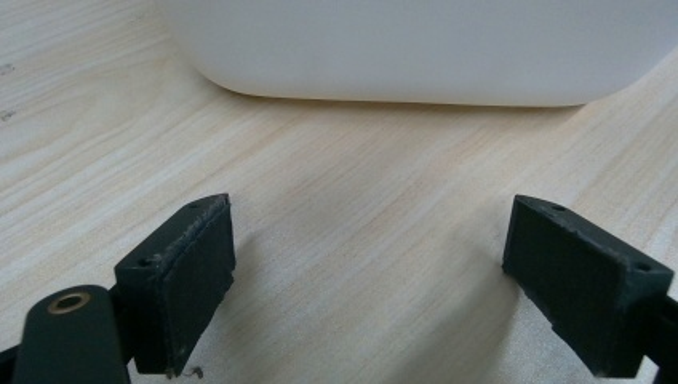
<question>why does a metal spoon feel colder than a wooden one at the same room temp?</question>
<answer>Metal conducts heat away from your hand faster than wood does.</answer>
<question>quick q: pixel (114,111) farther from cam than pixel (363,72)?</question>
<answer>Yes</answer>
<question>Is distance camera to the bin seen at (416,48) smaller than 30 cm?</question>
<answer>Yes</answer>
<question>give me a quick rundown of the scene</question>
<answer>A dark gripper is open over a pale surface, with its jaws at the lower left and lower right. A smooth white object with rounded corners sits at the top, partly cut off by the frame. The area between the jaws looks empty.</answer>
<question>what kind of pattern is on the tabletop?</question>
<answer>It has a light wood-grain pattern with fine streaks.</answer>
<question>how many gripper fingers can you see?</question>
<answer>Two gripper fingers.</answer>
